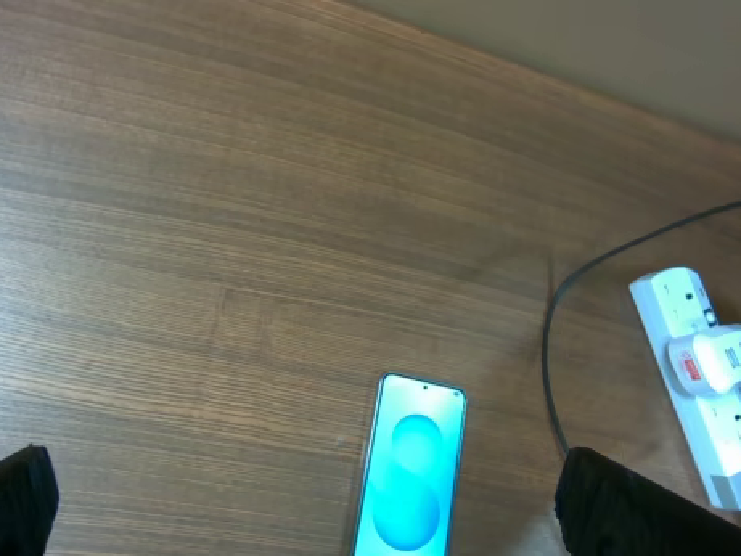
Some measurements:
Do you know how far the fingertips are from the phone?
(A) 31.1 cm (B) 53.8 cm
A
